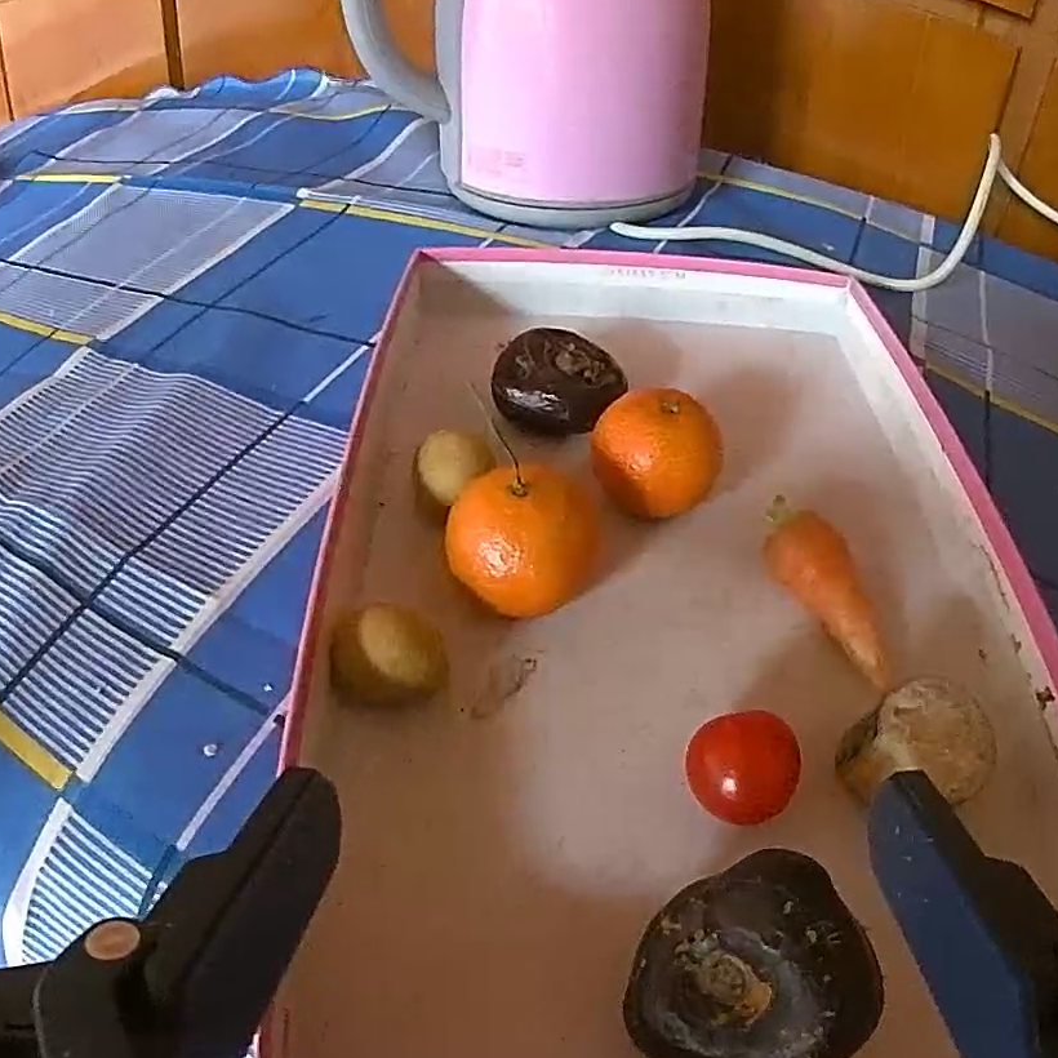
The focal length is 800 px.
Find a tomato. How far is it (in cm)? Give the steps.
Location: (739, 756)
Endpoints: (685, 767), (800, 767)
Apparent size = 800 - 685 = 115 px
Actual size: about 2.5 cm
Distance from the camera = focal length * actual size / apparent size = 800 * 2.5 / 115 = 17.4 cm
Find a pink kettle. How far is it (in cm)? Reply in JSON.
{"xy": [568, 81], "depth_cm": 32.6}
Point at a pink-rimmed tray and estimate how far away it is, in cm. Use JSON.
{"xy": [518, 839], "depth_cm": 16.8}
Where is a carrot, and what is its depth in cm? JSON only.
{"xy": [804, 552], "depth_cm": 21.3}
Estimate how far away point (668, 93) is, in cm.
34.8
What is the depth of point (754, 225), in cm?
40.4
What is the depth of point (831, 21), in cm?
41.2
